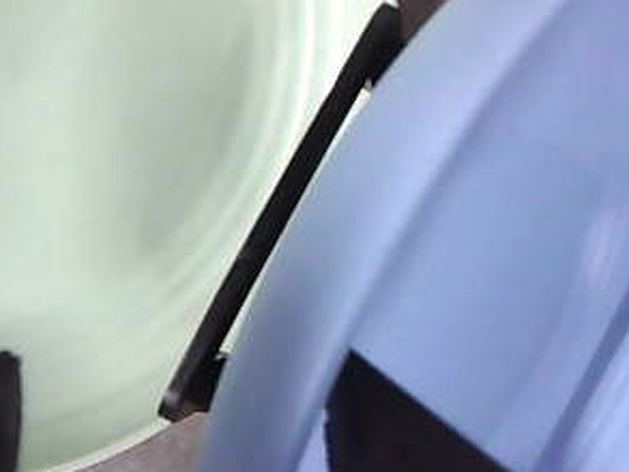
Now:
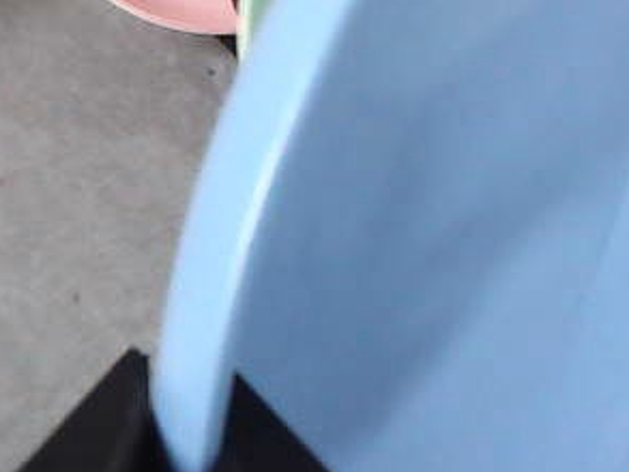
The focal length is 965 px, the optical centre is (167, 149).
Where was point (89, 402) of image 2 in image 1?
on the gripper
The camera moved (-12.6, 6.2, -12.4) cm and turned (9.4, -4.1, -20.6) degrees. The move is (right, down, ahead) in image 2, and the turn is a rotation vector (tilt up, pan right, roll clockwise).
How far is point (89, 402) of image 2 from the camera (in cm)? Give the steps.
Same point in image 1: it moves with the camera, so can't triangulate
Depth: about 10.4 cm
